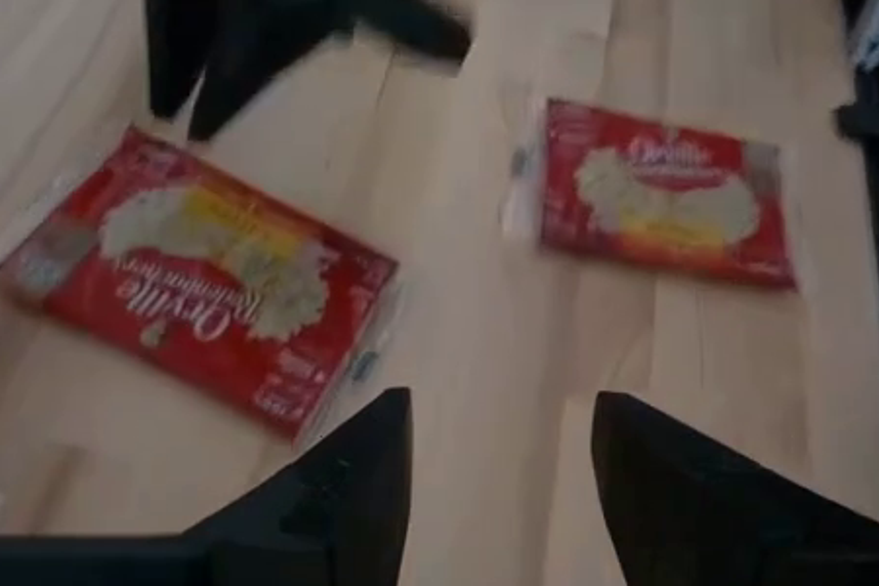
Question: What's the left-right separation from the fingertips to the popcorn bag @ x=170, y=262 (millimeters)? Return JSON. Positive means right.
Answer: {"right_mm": -146}

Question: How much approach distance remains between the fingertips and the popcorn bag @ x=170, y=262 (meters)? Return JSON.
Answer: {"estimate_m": 0.195}

